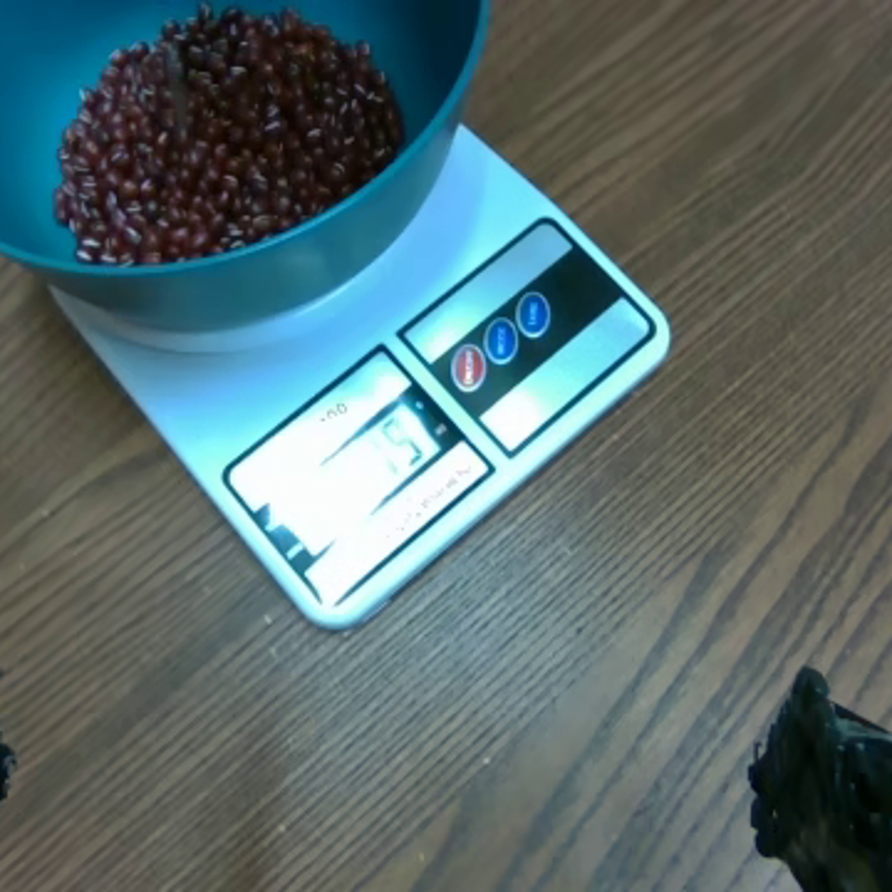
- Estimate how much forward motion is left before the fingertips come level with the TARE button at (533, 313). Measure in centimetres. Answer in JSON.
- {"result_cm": 19}
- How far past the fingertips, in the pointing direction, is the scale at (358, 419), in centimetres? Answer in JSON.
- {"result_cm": 16}
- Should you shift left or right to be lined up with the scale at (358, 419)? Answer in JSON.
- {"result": "left"}
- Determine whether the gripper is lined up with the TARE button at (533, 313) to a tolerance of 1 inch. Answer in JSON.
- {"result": false}
